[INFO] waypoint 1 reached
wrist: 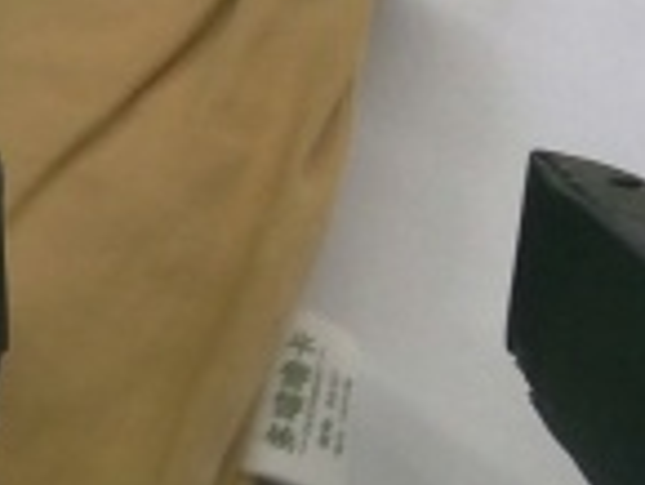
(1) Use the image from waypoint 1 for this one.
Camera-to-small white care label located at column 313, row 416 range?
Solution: 15.0 centimetres
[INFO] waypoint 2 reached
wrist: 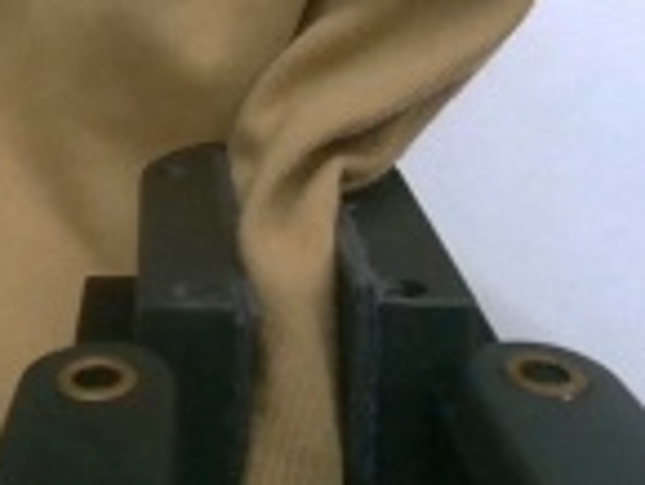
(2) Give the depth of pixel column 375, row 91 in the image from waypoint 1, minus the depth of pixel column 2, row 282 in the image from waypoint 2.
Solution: 7.5 centimetres
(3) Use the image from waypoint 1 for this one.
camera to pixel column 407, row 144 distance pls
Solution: 17.6 centimetres
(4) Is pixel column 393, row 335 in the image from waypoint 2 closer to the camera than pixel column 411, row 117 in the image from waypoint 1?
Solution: yes
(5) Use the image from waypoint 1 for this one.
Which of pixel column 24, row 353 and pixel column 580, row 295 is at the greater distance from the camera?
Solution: pixel column 24, row 353
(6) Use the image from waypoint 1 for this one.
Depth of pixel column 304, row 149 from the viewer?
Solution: 14.5 centimetres
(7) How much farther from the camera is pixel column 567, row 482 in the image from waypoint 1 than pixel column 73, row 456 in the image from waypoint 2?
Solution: 8.8 centimetres
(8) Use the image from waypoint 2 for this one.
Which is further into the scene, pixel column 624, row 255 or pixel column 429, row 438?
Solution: pixel column 624, row 255
